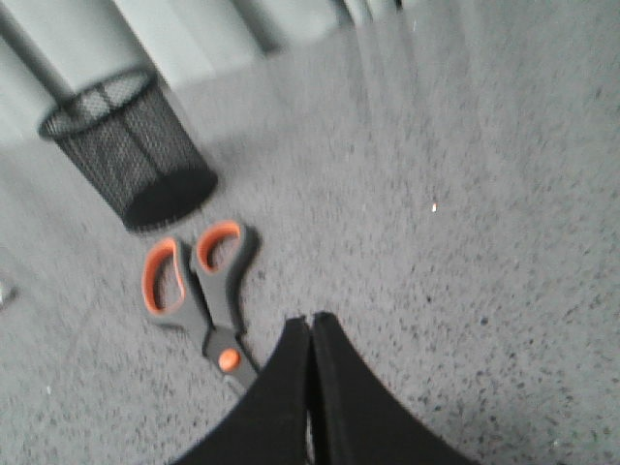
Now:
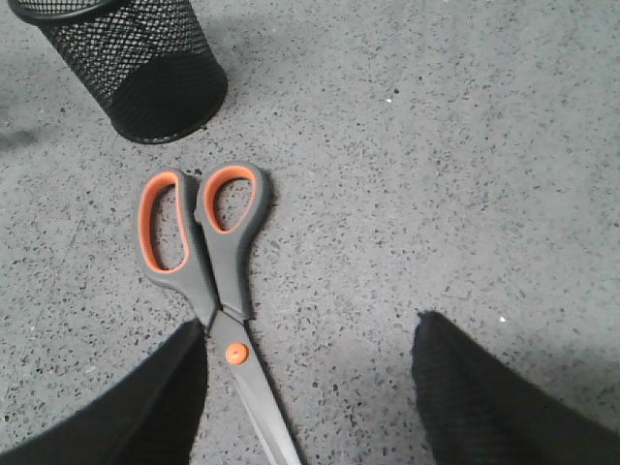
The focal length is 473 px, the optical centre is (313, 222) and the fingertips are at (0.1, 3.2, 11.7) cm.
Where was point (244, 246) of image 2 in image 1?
[233, 278]
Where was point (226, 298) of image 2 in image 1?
[218, 318]
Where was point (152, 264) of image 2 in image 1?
[153, 309]
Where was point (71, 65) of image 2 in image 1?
[86, 173]
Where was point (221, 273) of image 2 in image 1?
[213, 301]
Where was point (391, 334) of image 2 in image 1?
[368, 316]
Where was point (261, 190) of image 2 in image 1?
[244, 236]
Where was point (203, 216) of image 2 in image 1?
[197, 264]
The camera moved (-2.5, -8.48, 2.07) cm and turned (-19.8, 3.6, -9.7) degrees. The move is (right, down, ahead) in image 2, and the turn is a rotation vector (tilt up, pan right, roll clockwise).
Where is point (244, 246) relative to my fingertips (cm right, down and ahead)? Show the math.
Same point in image 1: (233, 278)
Lens distortion: small
With the camera's turn undone = (233, 278) rotated by (19.8, -3.6, 9.7) degrees = (205, 95)
Shift in y = 95 - 246 = -151 px
Pixels from centre = 95 - 222 = -127 px
Depth = (focal length * move down - pixels from centre * move ahead) / shift = (473 * (-8.48) - (-127) * 2.07) / (-151) = (-4011.04 - (-262.89)) / (-151) = -3748.15 / (-151) = 24.8 cm
Right of the camera = (x - centre x) * depth / focal length = (244 - 313) * 24.8 / 473 = -3.6 cm
Down from the camera = (y - centre y) * depth / focal length = (246 - 222) * 24.8 / 473 = 1.3 cm
From the fingertips = (right, down, depth) - fingertips = (-3.6, 1.3, 24.8) - (0.1, 3.2, 11.7) = (-3.7, -1.9, 13.1) cm
Would the fingertips close on that exact spot? no
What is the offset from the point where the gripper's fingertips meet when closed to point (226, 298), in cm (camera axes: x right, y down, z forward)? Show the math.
Same point in image 1: (218, 318)
Lens distortion: small
With the camera's turn undone = (218, 318) rotated by (19.8, -3.6, 9.7) degrees = (186, 133)
Shift in y = 133 - 298 = -165 px
Pixels from centre = 133 - 222 = -89 px
Depth = (focal length * move down - pixels from centre * move ahead) / shift = (473 * (-8.48) - (-89) * 2.07) / (-165) = (-4011.04 - (-184.23)) / (-165) = -3826.81 / (-165) = 23.2 cm
Right of the camera = (x - centre x) * depth / focal length = (226 - 313) * 23.2 / 473 = -4.3 cm
Down from the camera = (y - centre y) * depth / focal length = (298 - 222) * 23.2 / 473 = 3.7 cm
From the fingertips = (right, down, depth) - fingertips = (-4.3, 3.7, 23.2) - (0.1, 3.2, 11.7) = (-4.4, 0.5, 11.5) cm
Would the fingertips close on that exact spot? no
